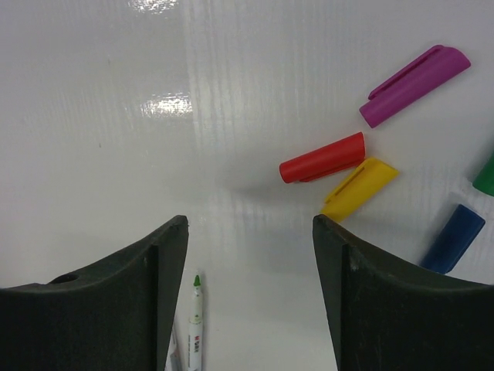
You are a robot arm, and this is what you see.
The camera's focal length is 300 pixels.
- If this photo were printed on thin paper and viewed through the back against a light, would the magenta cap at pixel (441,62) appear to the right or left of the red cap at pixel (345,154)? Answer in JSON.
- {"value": "left"}
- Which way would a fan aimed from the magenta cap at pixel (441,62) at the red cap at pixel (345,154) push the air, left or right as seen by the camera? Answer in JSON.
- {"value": "left"}
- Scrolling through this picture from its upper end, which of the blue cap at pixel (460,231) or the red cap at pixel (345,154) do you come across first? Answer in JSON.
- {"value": "the red cap"}
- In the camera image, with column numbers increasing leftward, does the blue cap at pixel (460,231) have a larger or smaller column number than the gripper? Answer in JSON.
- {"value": "smaller"}
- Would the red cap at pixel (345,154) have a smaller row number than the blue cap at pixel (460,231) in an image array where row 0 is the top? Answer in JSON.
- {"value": "yes"}
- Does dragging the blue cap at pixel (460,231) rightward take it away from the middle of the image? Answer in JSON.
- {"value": "yes"}
